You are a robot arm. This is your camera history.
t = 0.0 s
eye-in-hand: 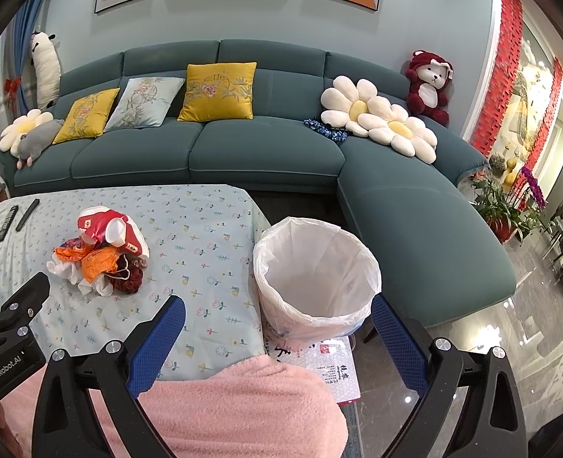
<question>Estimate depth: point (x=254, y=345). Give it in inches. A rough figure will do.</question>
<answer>~13 inches</answer>
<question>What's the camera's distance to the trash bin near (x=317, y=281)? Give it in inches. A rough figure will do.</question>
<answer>~24 inches</answer>
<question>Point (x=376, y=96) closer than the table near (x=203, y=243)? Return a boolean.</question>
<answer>false</answer>
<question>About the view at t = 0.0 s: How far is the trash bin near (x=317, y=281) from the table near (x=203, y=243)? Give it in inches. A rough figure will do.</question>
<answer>~12 inches</answer>
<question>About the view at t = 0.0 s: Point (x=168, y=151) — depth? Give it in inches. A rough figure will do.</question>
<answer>~36 inches</answer>
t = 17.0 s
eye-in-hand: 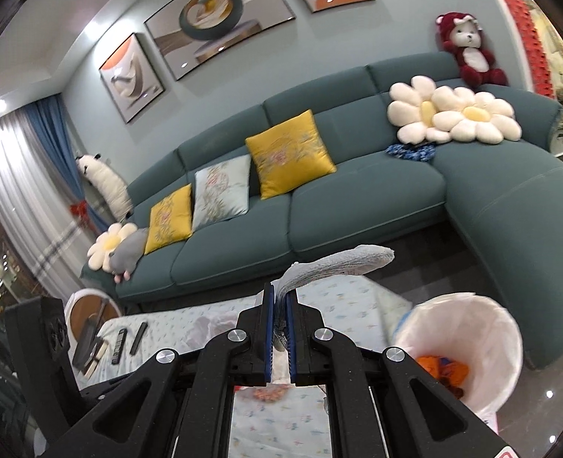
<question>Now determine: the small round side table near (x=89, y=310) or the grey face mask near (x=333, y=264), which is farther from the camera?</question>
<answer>the small round side table</answer>
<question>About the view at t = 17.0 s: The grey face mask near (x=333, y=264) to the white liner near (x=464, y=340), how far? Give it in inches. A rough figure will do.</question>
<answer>~20 inches</answer>
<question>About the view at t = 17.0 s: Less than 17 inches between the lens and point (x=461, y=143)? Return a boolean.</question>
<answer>false</answer>
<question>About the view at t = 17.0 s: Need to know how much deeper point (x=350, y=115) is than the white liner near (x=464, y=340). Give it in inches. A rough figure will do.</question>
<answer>~34 inches</answer>
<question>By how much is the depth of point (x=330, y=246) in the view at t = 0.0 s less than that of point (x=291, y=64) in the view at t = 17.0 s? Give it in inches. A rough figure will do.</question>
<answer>27 inches</answer>
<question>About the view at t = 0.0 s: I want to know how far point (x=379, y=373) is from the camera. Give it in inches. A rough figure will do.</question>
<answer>~28 inches</answer>
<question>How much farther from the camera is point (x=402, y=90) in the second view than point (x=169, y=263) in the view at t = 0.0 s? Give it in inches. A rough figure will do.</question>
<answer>24 inches</answer>
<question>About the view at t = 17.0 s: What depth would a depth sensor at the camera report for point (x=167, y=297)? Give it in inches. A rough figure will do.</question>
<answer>~50 inches</answer>
